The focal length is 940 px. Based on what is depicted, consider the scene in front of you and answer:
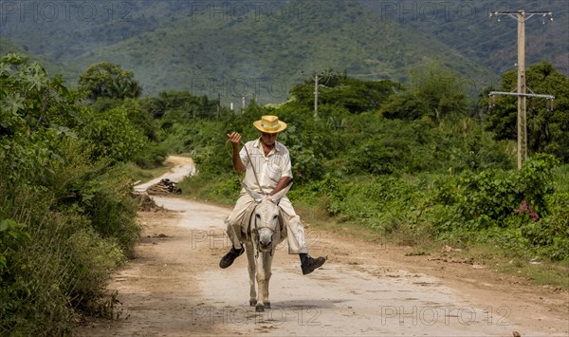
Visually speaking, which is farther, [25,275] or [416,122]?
[416,122]

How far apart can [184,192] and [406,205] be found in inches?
1105

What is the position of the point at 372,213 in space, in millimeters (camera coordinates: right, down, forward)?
(2487, 1264, 26578)

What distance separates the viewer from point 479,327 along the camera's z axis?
10297 mm

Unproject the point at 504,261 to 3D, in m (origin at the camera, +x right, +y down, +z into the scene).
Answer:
(4.14, 1.74, 17.59)

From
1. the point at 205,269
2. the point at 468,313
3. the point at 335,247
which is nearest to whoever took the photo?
the point at 468,313

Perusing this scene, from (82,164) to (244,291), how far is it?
5.06m

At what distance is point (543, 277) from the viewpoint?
1530 centimetres

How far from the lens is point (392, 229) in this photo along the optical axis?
890 inches

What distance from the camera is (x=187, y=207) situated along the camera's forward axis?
132 feet

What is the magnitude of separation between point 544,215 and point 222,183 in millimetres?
28278

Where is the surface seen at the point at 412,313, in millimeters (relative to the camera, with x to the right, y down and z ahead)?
(1535, 1746, 11281)

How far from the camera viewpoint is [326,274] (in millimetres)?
15875

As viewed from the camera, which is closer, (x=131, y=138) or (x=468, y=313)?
(x=468, y=313)

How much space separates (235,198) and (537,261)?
2634 cm

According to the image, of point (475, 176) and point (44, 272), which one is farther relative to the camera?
point (475, 176)

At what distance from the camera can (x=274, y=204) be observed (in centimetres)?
1162

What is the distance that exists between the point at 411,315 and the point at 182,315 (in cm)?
273

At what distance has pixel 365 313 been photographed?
11273 millimetres

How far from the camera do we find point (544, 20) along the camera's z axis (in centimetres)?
4134

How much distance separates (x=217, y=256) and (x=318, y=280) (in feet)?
15.7

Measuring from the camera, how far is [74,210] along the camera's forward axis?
51.0 ft

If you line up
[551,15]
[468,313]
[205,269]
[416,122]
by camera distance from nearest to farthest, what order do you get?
[468,313], [205,269], [551,15], [416,122]
